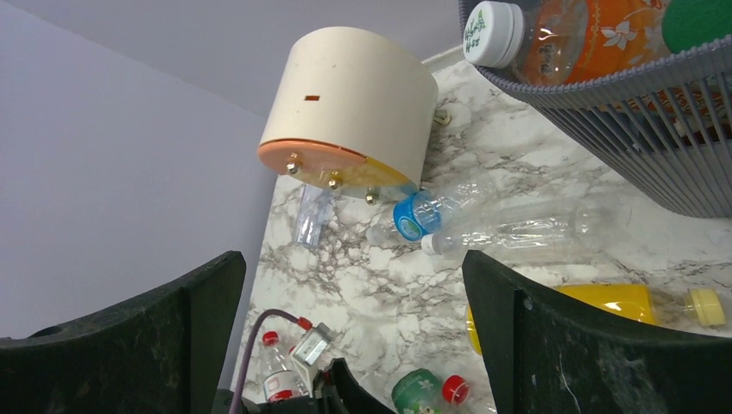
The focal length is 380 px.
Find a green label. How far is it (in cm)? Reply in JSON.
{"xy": [415, 392], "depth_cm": 45.3}
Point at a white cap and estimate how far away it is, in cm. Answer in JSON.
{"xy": [494, 26], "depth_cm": 17.7}
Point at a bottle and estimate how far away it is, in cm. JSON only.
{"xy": [560, 42], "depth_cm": 18.2}
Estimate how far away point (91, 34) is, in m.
0.80
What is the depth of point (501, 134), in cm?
53.6
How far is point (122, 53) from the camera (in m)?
0.85
